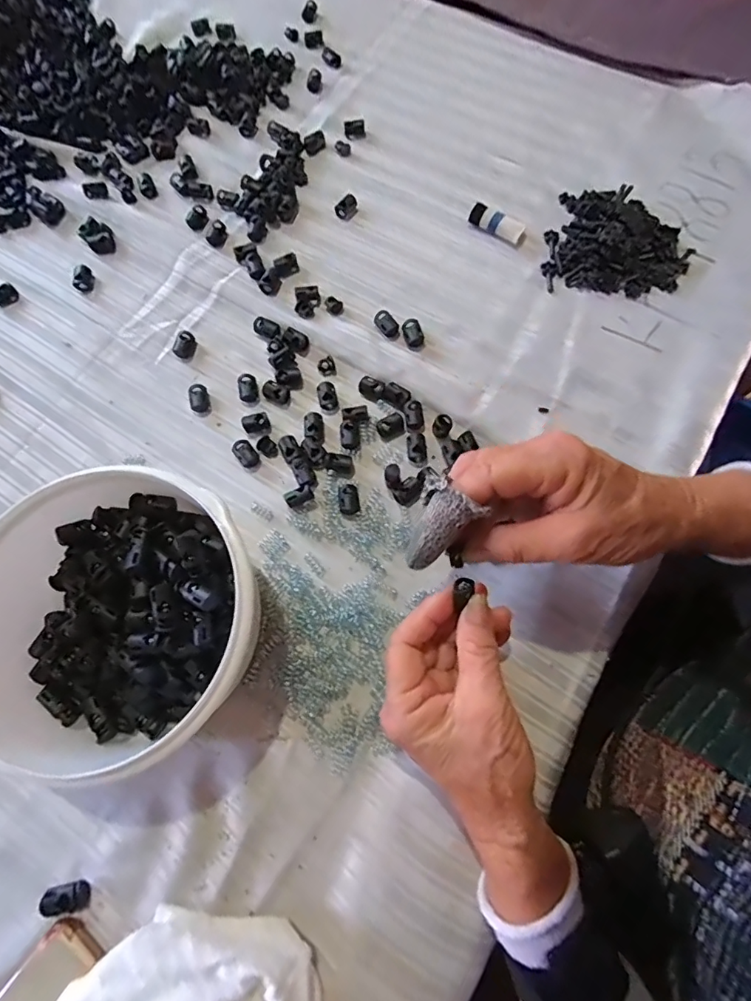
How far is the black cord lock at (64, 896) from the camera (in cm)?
27.4
